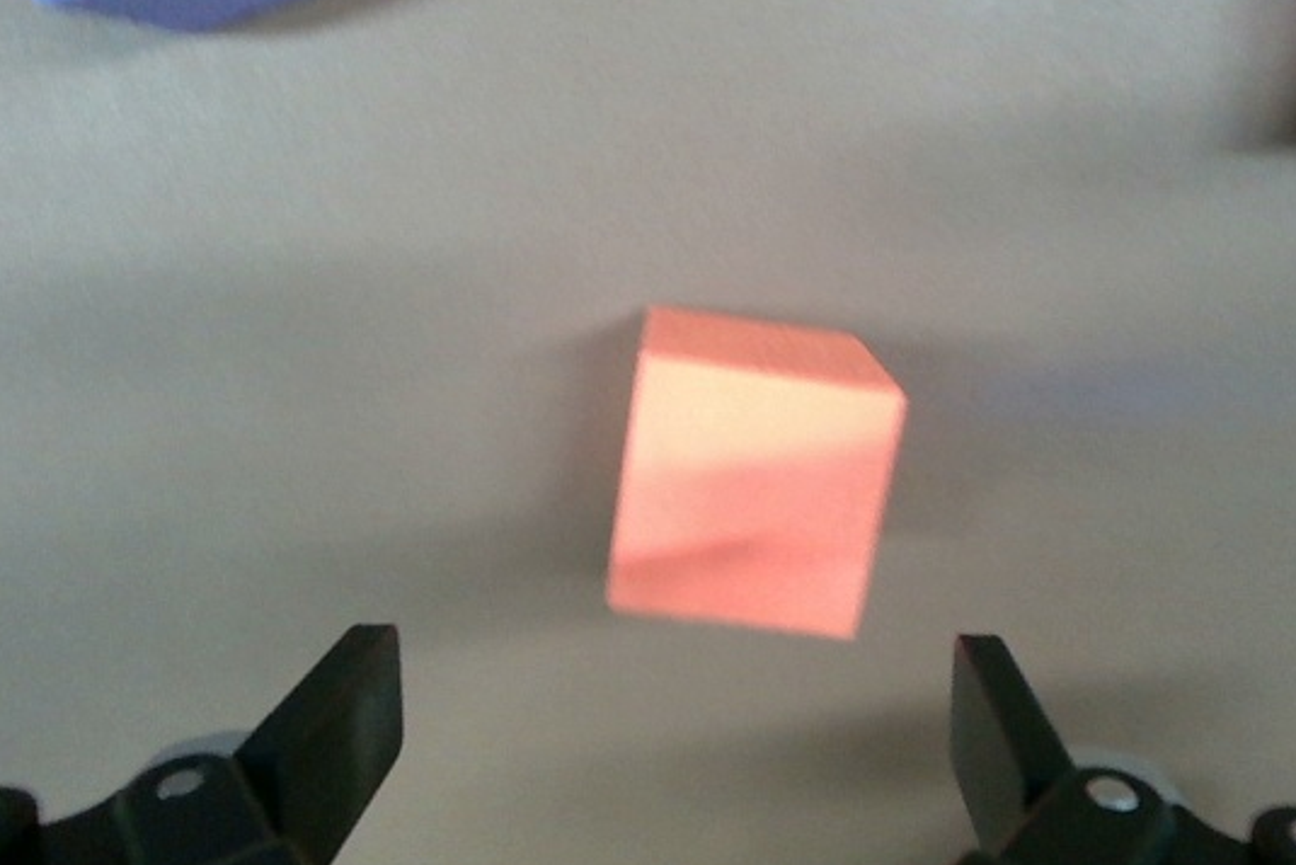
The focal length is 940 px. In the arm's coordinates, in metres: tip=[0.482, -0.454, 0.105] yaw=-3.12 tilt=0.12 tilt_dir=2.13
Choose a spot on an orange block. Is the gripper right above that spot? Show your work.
Orange block: at (757, 502)
Going straight down, the gripper lands at: (678, 561)
Error right in the image ≈ 0.018 m
Error up in the image ≈ 0.014 m
Image right, in the arm's axes = (cos(yaw), sin(yaw)) = (cos(-3.12), sin(-3.12)) = (-1.000, -0.022)
Image up, in the arm's axes = (-sin(yaw), cos(yaw)) = (0.022, -1.000)
Move = error right × image right + error up × image up = 0.018 × (-1.000, -0.022) + 0.014 × (0.022, -1.000) = (-0.018, -0.014) m
New position = tip + move = (0.482, -0.454) + (-0.018, -0.014) = (0.464, -0.468) m
Distance to move = √((-0.018)² + (-0.014)²) = 0.023 m
Lined up (within 0.02 m)? 0.023 ≥ 0.02, so no
